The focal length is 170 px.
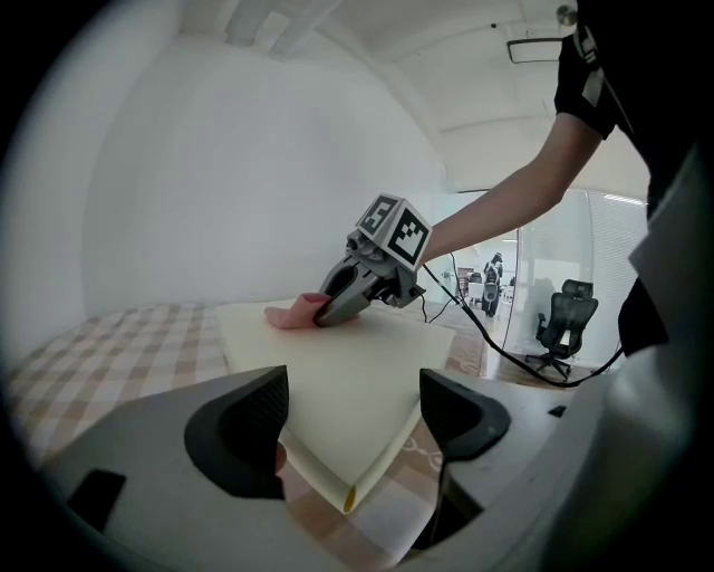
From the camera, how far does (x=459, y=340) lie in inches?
13.46

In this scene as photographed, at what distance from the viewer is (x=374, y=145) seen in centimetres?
89.0

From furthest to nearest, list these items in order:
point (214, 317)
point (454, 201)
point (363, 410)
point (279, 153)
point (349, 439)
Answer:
point (454, 201), point (279, 153), point (214, 317), point (363, 410), point (349, 439)

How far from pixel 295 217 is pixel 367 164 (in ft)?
1.944

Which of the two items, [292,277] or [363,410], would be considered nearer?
[363,410]

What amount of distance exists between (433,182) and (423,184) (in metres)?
0.325

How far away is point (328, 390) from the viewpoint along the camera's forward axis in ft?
0.343

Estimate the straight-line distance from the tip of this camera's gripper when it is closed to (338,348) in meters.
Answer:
0.070

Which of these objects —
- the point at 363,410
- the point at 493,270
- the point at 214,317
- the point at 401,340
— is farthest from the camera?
the point at 493,270

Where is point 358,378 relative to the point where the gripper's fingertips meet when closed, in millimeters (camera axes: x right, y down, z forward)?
(-7, 19, 12)

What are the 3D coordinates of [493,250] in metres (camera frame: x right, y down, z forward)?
(3.133, -0.801, 3.230)

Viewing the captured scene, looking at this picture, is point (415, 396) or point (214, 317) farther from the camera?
point (214, 317)

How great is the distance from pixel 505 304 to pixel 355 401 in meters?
4.368

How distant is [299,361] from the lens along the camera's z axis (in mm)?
143

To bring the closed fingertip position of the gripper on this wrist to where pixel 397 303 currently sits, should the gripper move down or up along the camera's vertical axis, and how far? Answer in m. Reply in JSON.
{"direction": "up", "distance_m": 0.026}

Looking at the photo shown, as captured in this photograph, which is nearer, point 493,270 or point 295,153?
point 295,153

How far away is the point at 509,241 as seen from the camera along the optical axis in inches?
119.41

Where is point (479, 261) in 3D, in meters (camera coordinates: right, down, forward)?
(2.797, -0.542, 3.378)

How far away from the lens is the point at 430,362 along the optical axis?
0.147 meters

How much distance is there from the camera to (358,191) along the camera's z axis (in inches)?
33.58

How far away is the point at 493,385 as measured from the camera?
64mm

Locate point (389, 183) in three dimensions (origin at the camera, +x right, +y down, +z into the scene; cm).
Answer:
(22.0, -70.1, 104.6)

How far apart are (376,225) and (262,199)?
0.548 metres

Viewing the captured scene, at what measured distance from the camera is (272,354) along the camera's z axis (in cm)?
14.4

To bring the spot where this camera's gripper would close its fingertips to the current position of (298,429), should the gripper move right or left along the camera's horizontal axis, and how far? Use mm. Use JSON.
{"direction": "left", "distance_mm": 47}

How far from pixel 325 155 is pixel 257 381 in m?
0.894

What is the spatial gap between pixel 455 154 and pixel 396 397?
2.849 metres
